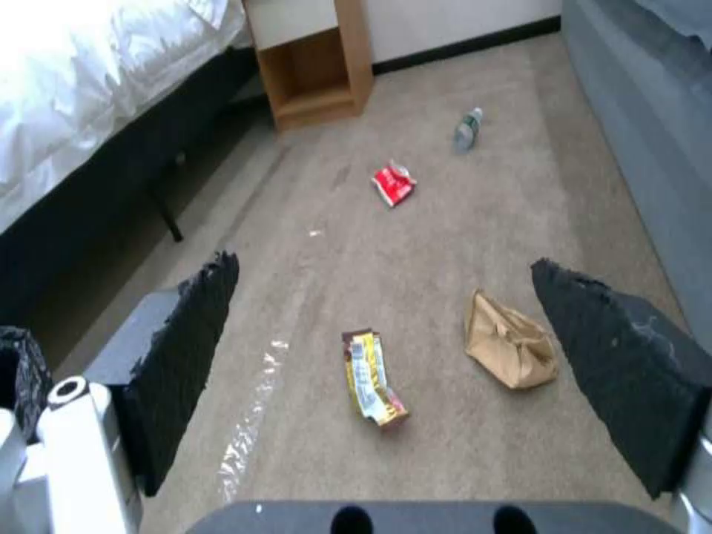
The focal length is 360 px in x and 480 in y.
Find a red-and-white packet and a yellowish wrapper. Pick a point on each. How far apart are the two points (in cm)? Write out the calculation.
Red-and-white packet: at (394, 183), depth ≈ 107.1 cm
Yellowish wrapper: at (372, 378), depth ≈ 66.5 cm
Gap across the image ≈ 35.0 cm
Depth gap = 107.1 - 66.5 = 40.6 cm
Total distance = sqrt(gap across the image^2 + depth gap^2) = sqrt(35.0^2 + 40.6^2) = 53.6 cm
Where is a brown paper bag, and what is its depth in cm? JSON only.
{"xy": [511, 344], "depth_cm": 57.7}
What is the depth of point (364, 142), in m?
1.36
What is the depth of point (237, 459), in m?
0.64
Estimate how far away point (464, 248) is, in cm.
83.6
